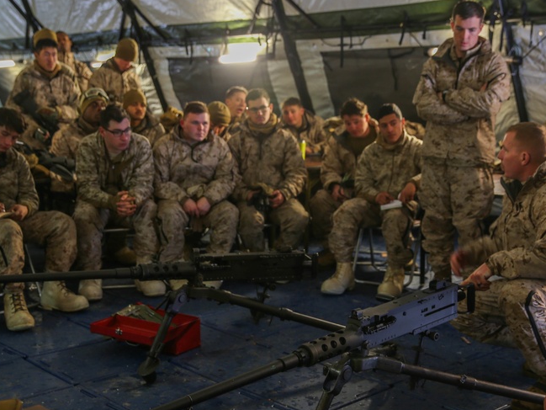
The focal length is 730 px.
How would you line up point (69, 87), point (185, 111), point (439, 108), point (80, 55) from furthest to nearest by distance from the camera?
point (80, 55) > point (69, 87) > point (185, 111) > point (439, 108)

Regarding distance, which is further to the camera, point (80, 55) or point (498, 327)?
point (80, 55)

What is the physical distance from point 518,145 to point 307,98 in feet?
19.6

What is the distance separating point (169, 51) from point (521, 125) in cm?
756

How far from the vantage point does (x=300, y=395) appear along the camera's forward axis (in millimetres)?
4004

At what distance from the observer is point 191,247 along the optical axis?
22.1 feet

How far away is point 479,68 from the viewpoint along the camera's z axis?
542cm

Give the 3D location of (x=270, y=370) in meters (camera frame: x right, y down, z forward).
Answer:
(-0.01, 0.66, 2.91)

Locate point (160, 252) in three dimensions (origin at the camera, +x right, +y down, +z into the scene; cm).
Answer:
(-96, 40, 628)

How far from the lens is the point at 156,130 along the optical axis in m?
7.62

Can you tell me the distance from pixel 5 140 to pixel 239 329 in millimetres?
2274

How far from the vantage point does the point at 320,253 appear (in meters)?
7.08

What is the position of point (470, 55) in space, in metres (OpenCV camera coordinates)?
(1.49, -1.12, 5.46)

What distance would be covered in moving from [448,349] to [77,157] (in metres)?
3.46

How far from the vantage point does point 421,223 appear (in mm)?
5830

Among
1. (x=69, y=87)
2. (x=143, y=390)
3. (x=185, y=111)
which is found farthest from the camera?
(x=69, y=87)

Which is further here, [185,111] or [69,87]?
[69,87]

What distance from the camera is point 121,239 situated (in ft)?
22.6

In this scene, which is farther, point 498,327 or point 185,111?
point 185,111

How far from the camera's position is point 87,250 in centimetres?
609

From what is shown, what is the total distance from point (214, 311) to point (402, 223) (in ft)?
5.60

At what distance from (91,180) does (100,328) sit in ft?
5.94

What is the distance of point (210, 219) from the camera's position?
6.44 metres
